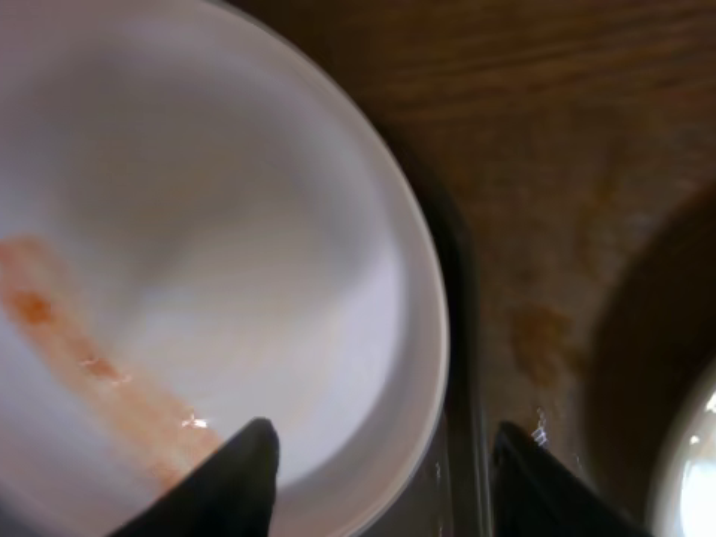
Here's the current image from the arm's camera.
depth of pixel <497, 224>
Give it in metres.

approximately 0.152 m

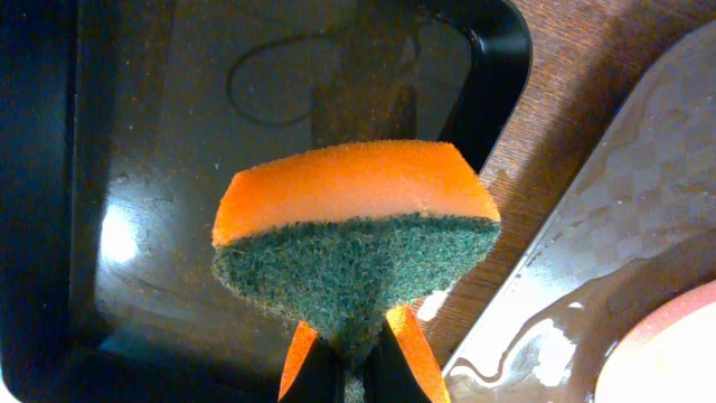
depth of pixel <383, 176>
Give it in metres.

approximately 0.065 m

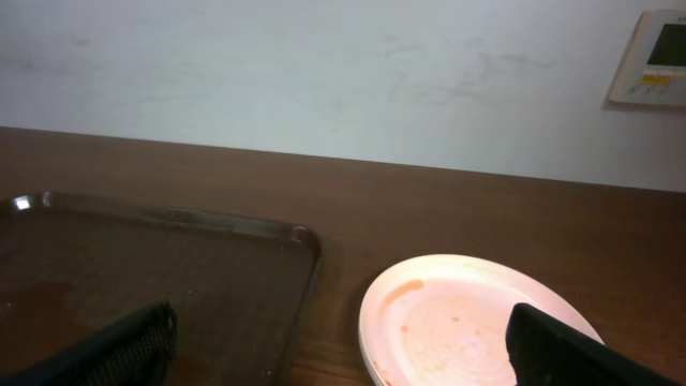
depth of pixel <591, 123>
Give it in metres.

approximately 0.556 m

